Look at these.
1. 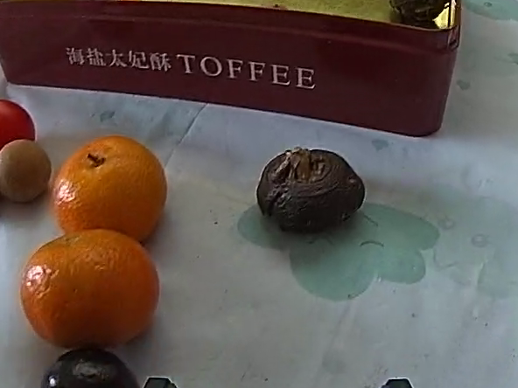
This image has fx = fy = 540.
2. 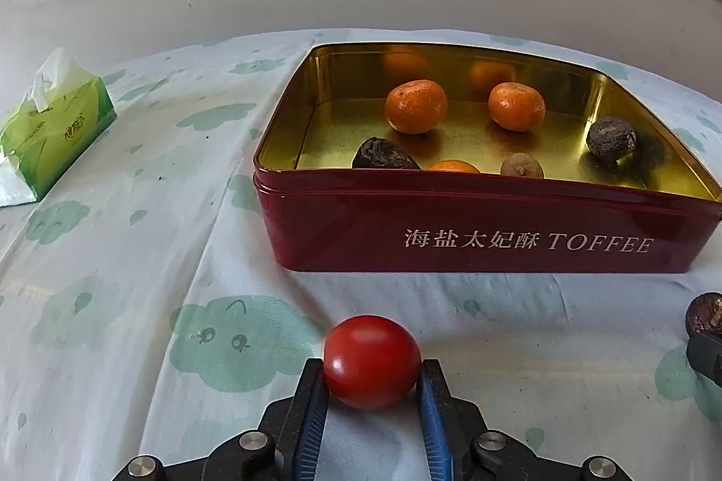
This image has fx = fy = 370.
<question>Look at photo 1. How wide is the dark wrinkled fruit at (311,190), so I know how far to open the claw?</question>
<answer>I'd say 3.8 cm.</answer>
